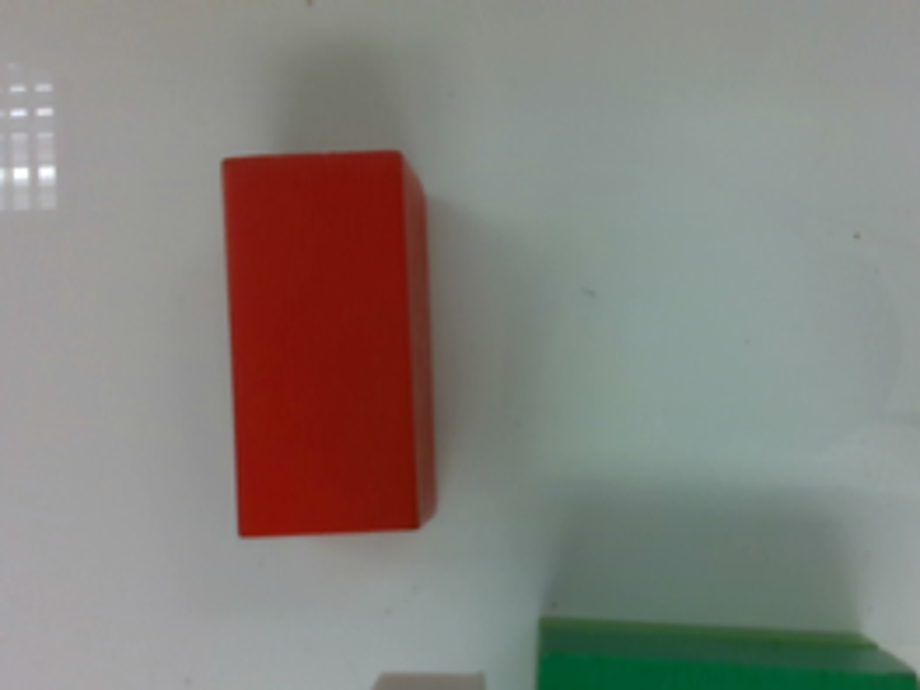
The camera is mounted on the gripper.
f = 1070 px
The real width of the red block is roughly 3 cm.
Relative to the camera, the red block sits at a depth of 17 cm.
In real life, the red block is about 6 cm long.
